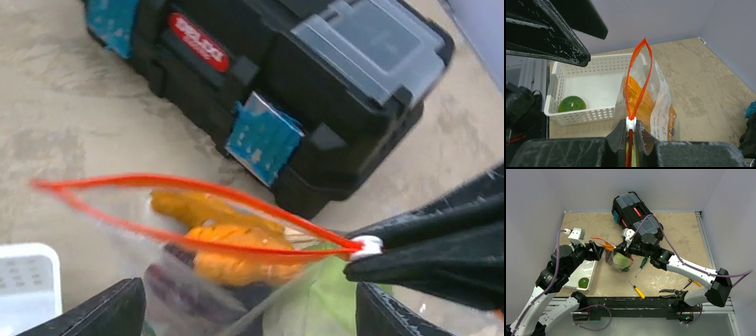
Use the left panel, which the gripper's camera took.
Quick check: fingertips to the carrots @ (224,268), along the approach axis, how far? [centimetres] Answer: Roughly 4.5 cm.
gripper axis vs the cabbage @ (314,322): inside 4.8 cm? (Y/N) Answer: N.
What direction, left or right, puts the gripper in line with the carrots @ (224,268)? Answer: Left.
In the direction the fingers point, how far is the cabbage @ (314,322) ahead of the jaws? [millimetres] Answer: Roughly 41 mm.
